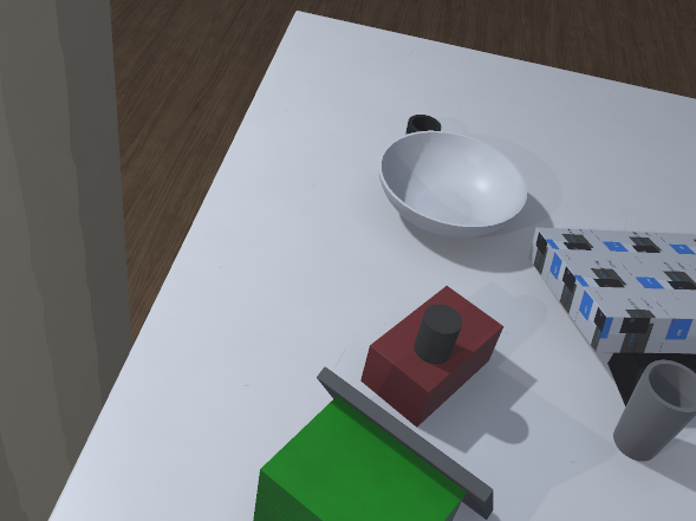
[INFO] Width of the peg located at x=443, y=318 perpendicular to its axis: 3.0 centimeters
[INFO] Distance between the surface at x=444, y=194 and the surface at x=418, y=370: 28.1 centimeters
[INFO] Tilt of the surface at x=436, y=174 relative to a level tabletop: 35°
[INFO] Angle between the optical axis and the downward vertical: 46°
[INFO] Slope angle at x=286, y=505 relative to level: 90°
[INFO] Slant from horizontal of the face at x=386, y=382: 90°
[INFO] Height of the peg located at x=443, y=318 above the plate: 3.6 centimeters
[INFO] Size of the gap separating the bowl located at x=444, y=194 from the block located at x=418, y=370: 8.1 centimeters
